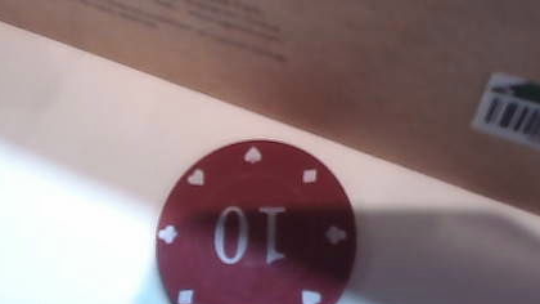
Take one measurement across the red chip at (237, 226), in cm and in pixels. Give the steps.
Physical span ≈ 3.8 cm
Edges: (176, 185), (339, 296)
Apparent span = sqrt((339 - 176)^2 + (296 - 185)^2) = 197 px
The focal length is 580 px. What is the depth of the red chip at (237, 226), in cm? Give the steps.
Depth = focal length * physical span / apparent span = 580 * 3.8 / 197 = 11.2 cm
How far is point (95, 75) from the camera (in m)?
0.136
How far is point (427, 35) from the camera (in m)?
0.076
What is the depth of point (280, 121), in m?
0.123
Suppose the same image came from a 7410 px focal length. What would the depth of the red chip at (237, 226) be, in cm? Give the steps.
Depth = focal length * physical span / apparent span = 7410 * 3.8 / 197 = 142.9 cm
